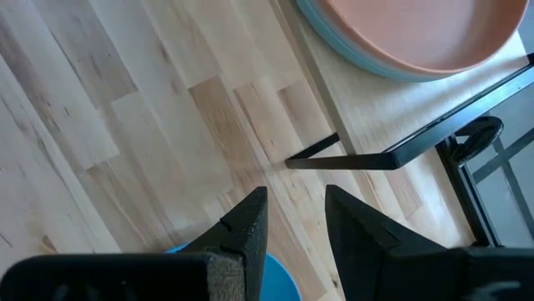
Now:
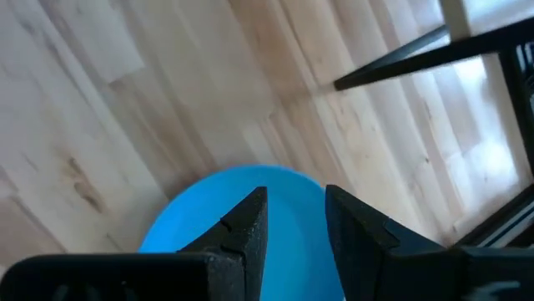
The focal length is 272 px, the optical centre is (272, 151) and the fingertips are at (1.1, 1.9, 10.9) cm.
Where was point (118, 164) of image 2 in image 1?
[89, 239]
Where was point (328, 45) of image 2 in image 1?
[279, 130]
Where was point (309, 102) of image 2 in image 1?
[263, 179]
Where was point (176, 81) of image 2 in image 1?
[146, 165]
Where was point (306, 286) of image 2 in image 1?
out of view
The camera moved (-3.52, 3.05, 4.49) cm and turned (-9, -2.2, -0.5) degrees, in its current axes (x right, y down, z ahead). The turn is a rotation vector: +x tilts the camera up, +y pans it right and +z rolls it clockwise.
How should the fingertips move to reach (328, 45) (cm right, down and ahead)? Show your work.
Match in image 1: (279, 130)
Lens distortion: small
With the camera's turn undone = (279, 130) rotated by (9, 2.2, 0.5) degrees = (290, 86)
Shift in y = 86 − 45 = 41 px
Pixels from centre = 86 − 151 = -65 px
Depth = (focal length × move down − pixels from centre × move ahead) ÷ shift = (272 × 3.05 − (-65) × 4.49) ÷ 41 = (829.6 − (-291.85)) ÷ 41 = 1121.45 ÷ 41 = 27.4 cm
Right of the camera = (x − centre x) × depth ÷ focal length = (328 − 272) × 27.4 ÷ 272 = 5.6 cm
Down from the camera = (y − centre y) × depth ÷ focal length = (45 − 151) × 27.4 ÷ 272 = -10.7 cm
Offset = (right, down, depth) − fingertips = (5.6, -10.7, 27.4) − (1.1, 1.9, 10.9) = (4.5, -12.6, 16.5) cm
Between the fingers? no
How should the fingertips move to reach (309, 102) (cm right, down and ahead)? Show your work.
Match in image 1: (263, 179)
Lens distortion: small
With the camera's turn undone = (263, 179) rotated by (9, 2.2, 0.5) degrees = (273, 136)
Shift in x = 273 − 309 = -36 px
Pixels from centre = 273 − 272 = 1 px
Depth = (focal length × move right − pixels from centre × move ahead) ÷ shift = (272 × (-3.52) − 1 × 4.49) ÷ (-36) = (-957.44 − 4.49) ÷ (-36) = -961.93 ÷ (-36) = 26.7 cm
Right of the camera = (x − centre x) × depth ÷ focal length = (309 − 272) × 26.7 ÷ 272 = 3.6 cm
Down from the camera = (y − centre y) × depth ÷ focal length = (102 − 151) × 26.7 ÷ 272 = -4.8 cm
Offset = (right, down, depth) − fingertips = (3.6, -4.8, 26.7) − (1.1, 1.9, 10.9) = (2.5, -6.7, 15.8) cm
Between the fingers? no
